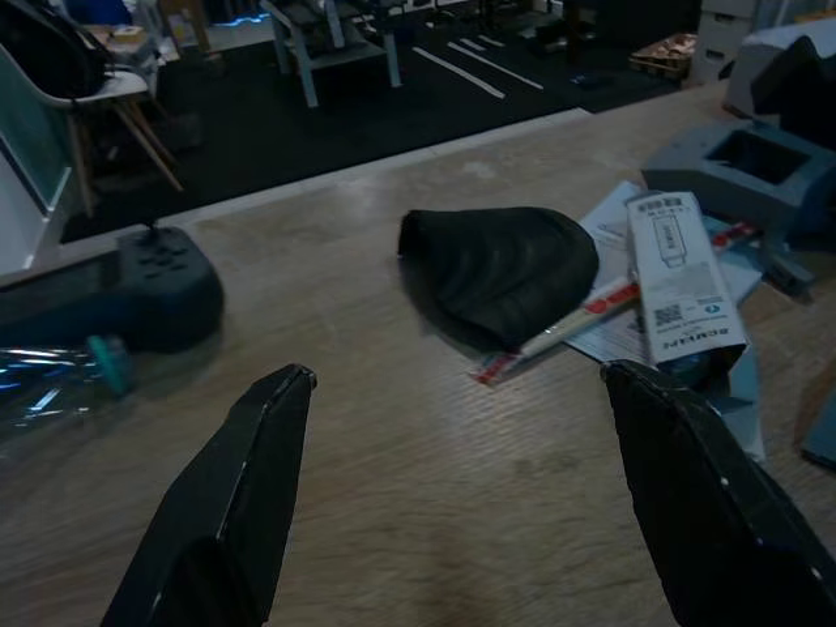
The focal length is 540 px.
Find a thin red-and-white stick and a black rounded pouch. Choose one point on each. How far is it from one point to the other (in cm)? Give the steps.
Thin red-and-white stick: pixel (555, 333), depth ≈ 24.3 cm
Black rounded pouch: pixel (503, 268), depth ≈ 27.2 cm
Gap in the image plane ≈ 3.7 cm
Depth gap = 27.2 - 24.3 = 2.9 cm
Distance = √(gap in the image plane² + depth gap²) = √(3.7² + 2.9²) = 4.7 cm
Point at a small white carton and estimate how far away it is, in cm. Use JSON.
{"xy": [679, 274], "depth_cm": 22.2}
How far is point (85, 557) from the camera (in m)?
0.185
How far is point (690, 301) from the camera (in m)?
0.207
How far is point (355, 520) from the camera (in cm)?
18.5
